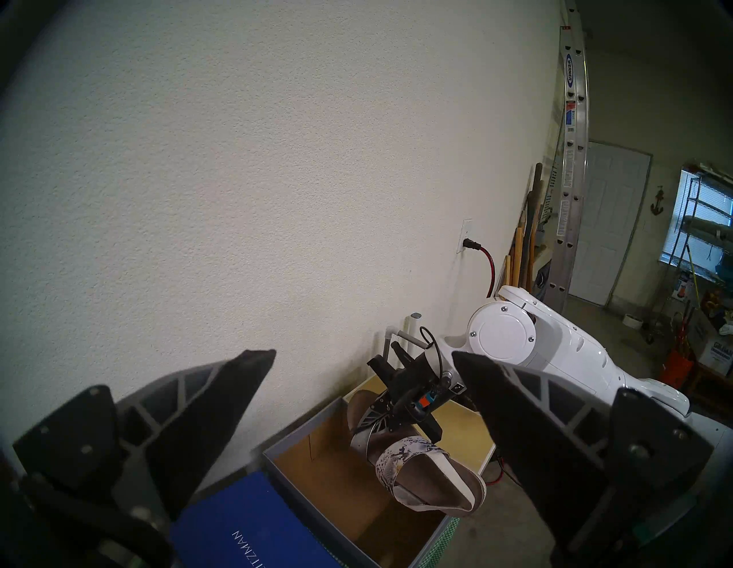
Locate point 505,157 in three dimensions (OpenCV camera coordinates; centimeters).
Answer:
(54.3, -47.8, 101.0)

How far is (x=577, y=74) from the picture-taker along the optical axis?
131.5cm

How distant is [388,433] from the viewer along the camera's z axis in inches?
15.76

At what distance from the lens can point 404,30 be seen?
1.370 ft

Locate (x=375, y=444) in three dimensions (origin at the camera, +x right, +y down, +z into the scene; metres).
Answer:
(0.017, 0.242, 0.399)

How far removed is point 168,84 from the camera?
0.222 metres

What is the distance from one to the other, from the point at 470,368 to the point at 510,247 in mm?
1667

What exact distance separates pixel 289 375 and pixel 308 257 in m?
0.220

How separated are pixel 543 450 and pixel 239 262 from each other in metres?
0.361

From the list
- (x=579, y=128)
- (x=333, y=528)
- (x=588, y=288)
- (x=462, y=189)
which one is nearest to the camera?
(x=333, y=528)

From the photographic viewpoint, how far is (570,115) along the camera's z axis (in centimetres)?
142.8

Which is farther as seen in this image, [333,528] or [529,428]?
[333,528]

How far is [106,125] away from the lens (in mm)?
195

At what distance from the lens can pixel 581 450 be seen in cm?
5.2

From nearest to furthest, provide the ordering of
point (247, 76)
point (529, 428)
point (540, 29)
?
point (529, 428)
point (247, 76)
point (540, 29)

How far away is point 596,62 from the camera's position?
259.6 cm

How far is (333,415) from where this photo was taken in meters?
0.530

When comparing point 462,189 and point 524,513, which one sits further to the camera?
point 524,513

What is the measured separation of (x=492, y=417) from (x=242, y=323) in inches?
14.45

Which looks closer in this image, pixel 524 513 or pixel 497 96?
pixel 497 96

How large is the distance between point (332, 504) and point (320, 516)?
0.128 metres

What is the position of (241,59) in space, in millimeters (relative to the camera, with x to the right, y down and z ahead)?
(-134, -243, 263)

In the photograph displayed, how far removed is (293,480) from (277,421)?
110 mm
